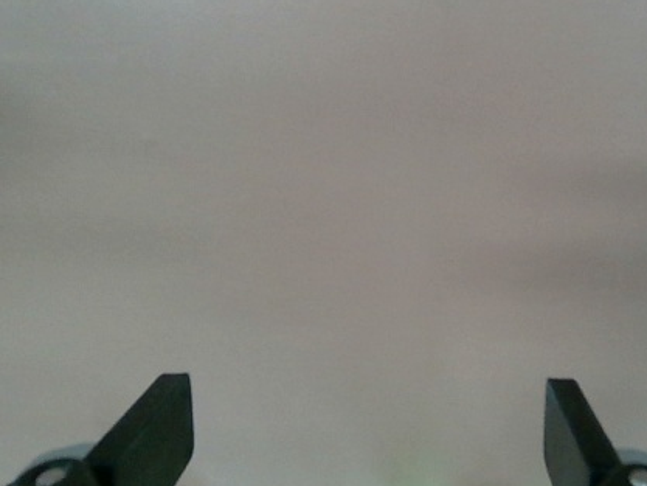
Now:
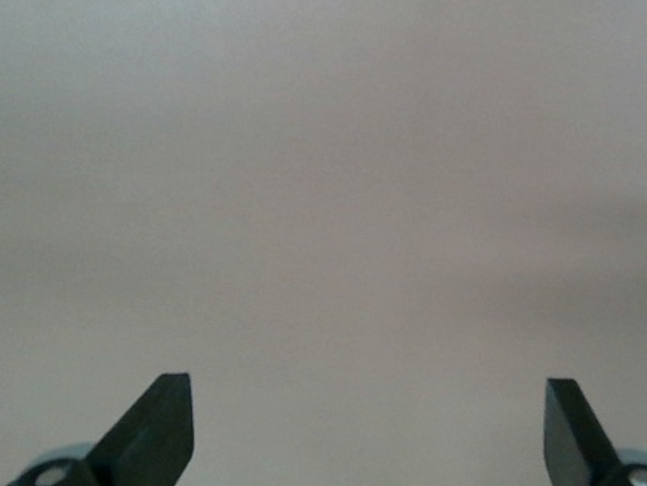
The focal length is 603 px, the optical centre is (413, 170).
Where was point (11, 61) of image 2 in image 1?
out of view
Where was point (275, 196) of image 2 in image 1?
[298, 133]
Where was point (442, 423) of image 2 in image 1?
[468, 364]
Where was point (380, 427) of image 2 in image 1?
[406, 368]
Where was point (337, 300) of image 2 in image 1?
[362, 240]
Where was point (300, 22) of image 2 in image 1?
out of view
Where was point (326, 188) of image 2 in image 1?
[351, 125]
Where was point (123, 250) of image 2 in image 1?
[145, 188]
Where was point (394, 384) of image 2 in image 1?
[420, 325]
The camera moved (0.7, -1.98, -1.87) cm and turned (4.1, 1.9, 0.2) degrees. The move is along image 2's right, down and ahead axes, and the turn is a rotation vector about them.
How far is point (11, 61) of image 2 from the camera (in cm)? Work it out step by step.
In image 1: out of view, so can't triangulate
Depth by eye: about 55.9 cm
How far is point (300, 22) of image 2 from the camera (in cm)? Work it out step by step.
In image 1: out of view, so can't triangulate
Depth by eye: about 54.8 cm
